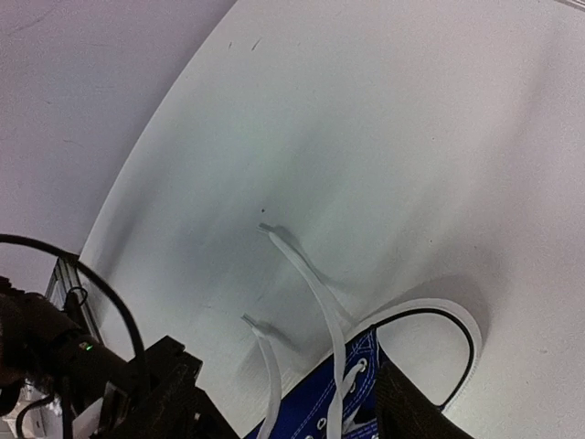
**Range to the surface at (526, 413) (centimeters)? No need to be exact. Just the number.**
15

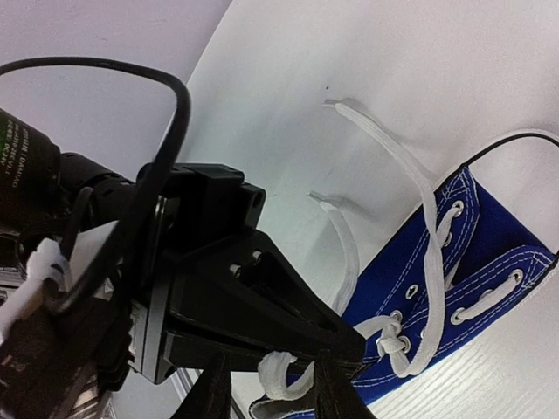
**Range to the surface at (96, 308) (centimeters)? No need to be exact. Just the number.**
7

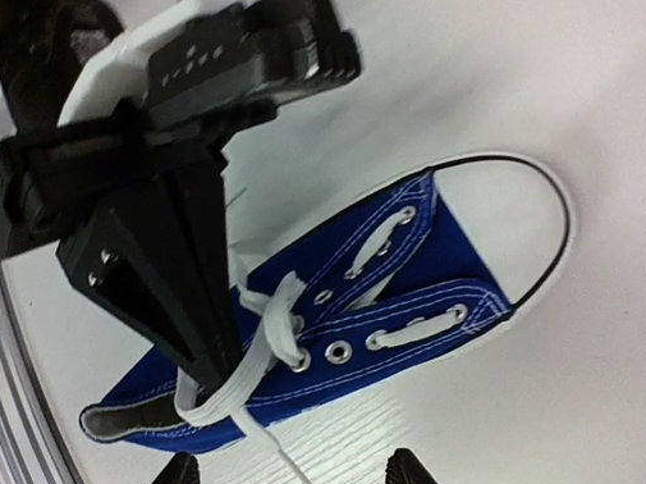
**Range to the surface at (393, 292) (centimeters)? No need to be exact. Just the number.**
18

